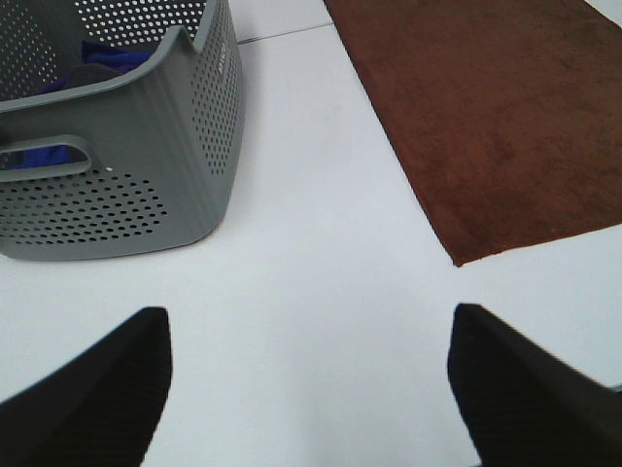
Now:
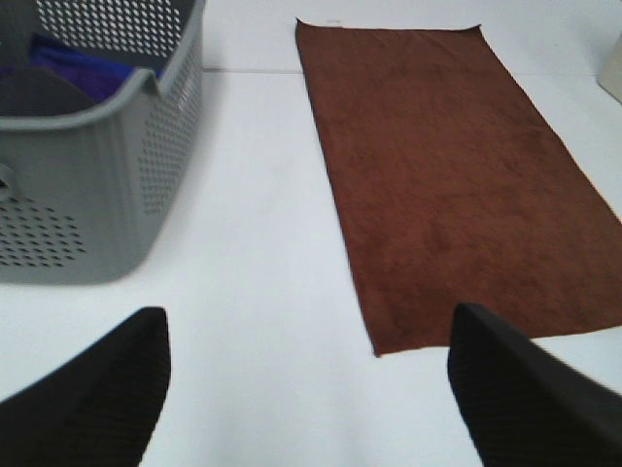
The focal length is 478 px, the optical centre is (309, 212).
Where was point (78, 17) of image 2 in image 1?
[116, 19]
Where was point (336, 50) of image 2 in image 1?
out of view
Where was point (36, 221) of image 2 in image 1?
[119, 189]
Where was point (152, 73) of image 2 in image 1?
[188, 30]
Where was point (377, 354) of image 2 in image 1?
[458, 264]
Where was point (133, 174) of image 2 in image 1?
[192, 131]
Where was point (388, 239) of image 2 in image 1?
[448, 159]
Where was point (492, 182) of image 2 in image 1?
[549, 83]
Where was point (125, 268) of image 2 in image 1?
[203, 227]
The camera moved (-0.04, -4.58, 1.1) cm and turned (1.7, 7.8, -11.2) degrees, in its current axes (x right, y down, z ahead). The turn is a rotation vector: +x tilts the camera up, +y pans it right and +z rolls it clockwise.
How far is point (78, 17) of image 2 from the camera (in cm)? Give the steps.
Match in image 1: (116, 19)
Lens distortion: small
With the camera's turn undone = (116, 19) rotated by (-1.7, -7.8, 11.2) degrees = (82, -18)
Disparity in y = -18 - 17 = -35 px
Pixels from centre = -18 - 212 = -230 px
Depth = (focal length * move down - pixels from centre * move ahead) / disparity = (478 * (-4.58) - (-230) * 1.1) / (-35) = (-2189.24 - (-253)) / (-35) = -1936.24 / (-35) = 55.3 cm
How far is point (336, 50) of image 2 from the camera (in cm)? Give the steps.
Match in image 1: out of view, so can't triangulate
Estimated depth ≈ 73.1 cm
